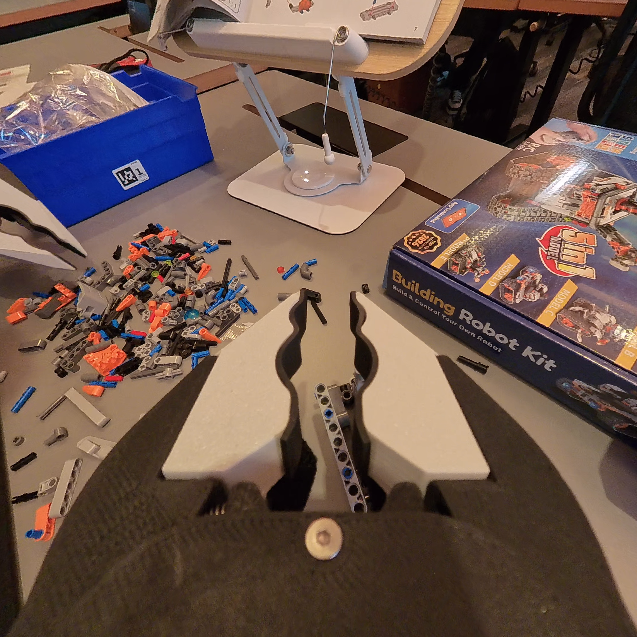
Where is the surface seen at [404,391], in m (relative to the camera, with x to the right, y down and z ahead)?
(0.023, 0.019, 0.080)

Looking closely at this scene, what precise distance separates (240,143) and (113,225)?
0.866 ft

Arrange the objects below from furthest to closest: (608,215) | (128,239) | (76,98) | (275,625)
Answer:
(76,98) → (128,239) → (608,215) → (275,625)

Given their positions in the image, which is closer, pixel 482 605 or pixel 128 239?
pixel 482 605

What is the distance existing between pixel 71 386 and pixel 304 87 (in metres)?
0.738

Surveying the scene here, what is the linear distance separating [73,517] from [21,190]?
40.6cm

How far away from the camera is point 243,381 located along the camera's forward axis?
8.4cm

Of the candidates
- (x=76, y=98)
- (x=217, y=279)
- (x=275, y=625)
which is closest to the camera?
(x=275, y=625)

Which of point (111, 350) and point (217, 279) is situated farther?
point (217, 279)

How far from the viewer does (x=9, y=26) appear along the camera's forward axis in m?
1.325

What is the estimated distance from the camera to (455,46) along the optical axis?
237.6 cm

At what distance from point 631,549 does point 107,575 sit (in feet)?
0.878

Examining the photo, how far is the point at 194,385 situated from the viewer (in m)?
0.084

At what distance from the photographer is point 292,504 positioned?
0.693 ft

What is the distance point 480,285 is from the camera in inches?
9.10

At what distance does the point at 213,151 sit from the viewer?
22.14 inches

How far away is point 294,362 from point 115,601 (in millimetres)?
71

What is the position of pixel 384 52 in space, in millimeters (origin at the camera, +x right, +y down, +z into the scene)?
(55, -219, 259)

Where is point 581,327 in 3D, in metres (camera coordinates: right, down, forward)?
(0.174, 0.006, 0.200)

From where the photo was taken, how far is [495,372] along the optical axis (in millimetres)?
250

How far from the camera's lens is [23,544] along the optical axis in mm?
217

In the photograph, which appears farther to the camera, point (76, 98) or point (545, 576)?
point (76, 98)

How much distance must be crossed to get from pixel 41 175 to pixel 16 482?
0.362 meters
